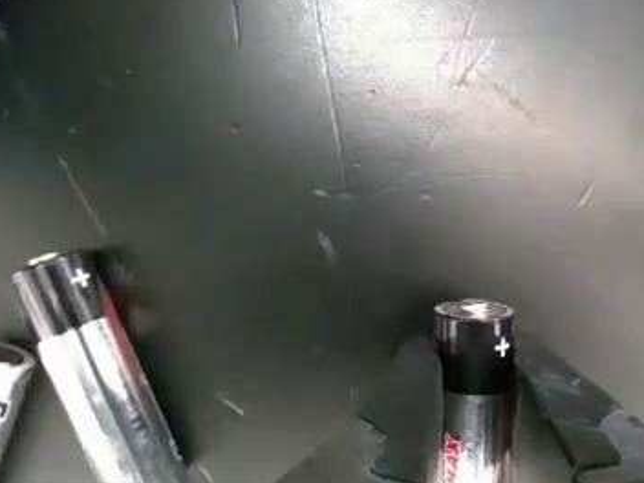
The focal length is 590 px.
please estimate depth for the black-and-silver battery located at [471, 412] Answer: around 9.1 centimetres
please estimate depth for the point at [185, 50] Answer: around 11.6 centimetres
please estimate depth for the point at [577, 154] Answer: around 11.4 centimetres
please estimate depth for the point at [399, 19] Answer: around 11.3 centimetres
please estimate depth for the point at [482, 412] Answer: around 9.1 centimetres
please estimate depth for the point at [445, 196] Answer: around 11.6 centimetres
